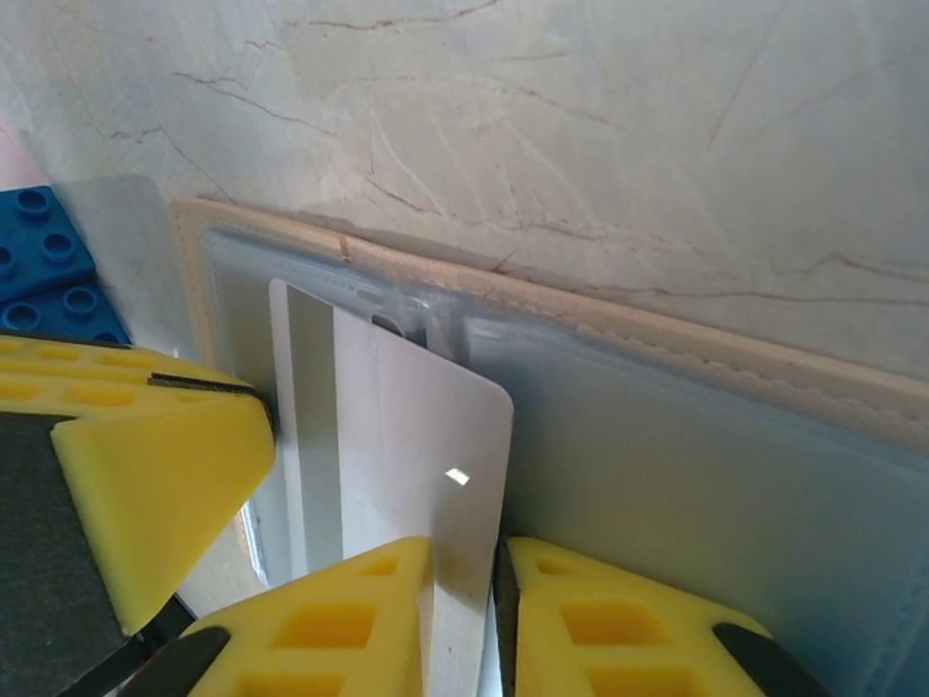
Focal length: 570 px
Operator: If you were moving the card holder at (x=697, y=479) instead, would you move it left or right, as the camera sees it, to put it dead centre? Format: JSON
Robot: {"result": "left"}
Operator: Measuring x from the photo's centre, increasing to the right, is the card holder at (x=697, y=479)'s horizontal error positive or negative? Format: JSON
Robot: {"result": "positive"}
